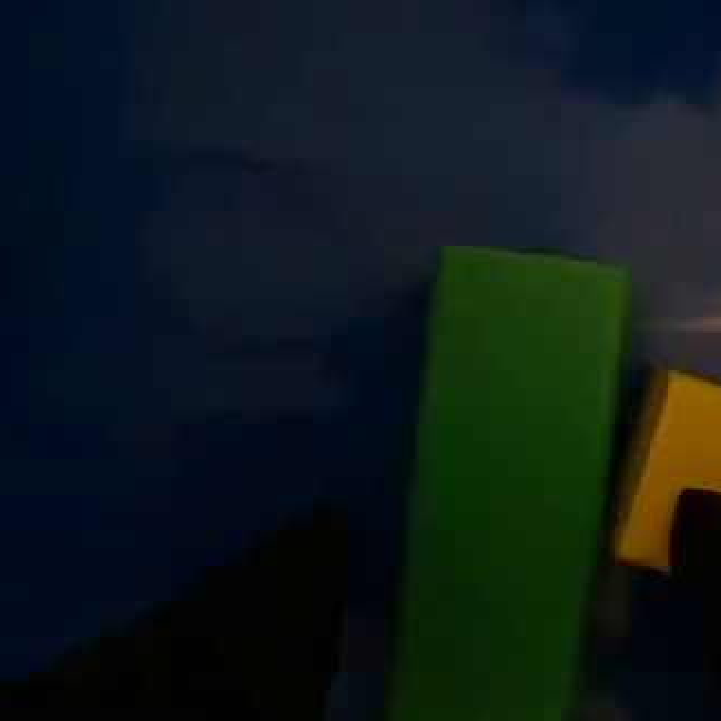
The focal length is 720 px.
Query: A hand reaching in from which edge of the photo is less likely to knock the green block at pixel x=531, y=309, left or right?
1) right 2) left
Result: 2
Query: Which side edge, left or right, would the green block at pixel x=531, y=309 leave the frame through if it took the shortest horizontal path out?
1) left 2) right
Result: 2
